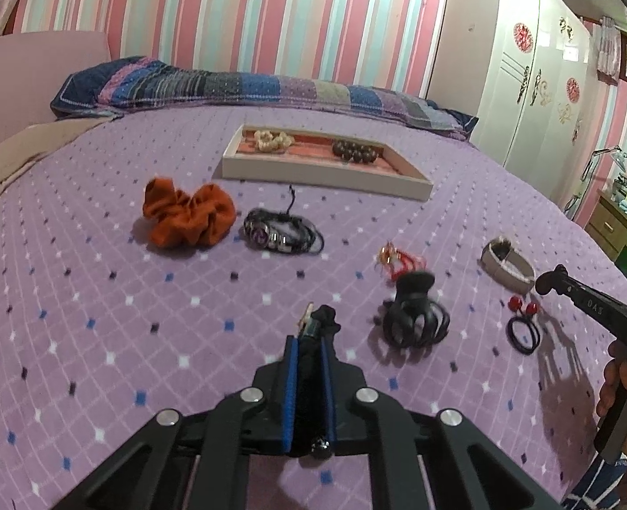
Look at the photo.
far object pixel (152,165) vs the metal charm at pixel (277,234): pixel (152,165)
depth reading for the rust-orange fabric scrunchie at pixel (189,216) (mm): 224
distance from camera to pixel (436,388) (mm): 161
